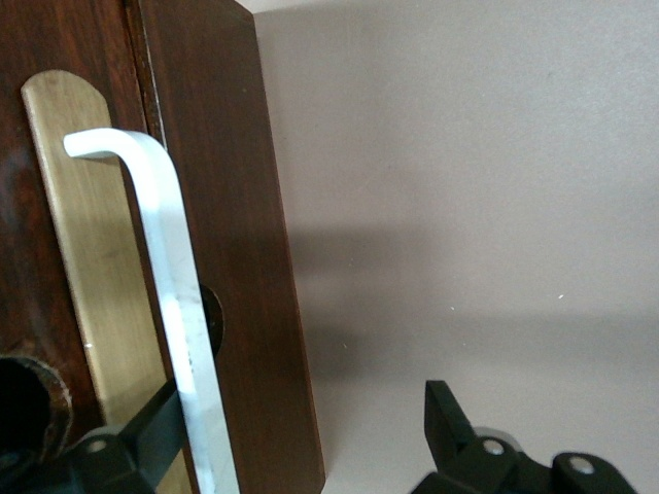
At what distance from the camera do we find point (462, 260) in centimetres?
24.7

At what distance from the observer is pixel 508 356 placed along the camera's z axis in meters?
0.249

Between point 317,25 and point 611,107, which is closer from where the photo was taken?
point 611,107

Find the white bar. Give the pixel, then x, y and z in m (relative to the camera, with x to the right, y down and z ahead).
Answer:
(186,320), at (-0.047, 0.022, 0.129)

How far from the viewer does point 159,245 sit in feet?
0.403

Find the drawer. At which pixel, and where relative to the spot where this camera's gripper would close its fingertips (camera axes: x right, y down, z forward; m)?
(41, 310), offset (-0.076, -0.045, -0.046)

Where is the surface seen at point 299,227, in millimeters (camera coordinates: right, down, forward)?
(-24, -16, 280)

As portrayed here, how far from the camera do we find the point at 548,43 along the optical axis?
0.211 m

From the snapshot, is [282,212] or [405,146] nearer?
[405,146]

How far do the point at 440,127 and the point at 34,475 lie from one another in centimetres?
23.5

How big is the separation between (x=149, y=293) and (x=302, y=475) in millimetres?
184

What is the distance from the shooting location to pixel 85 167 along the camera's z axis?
13.3 cm

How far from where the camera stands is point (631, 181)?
8.28 inches

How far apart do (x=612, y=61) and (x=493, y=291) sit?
137mm

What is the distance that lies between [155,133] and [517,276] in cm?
20.8

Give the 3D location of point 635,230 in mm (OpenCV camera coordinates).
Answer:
(164, -12, 214)

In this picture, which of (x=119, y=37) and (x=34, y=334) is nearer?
(x=34, y=334)

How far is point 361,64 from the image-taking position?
245 mm

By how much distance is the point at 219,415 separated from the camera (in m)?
0.141
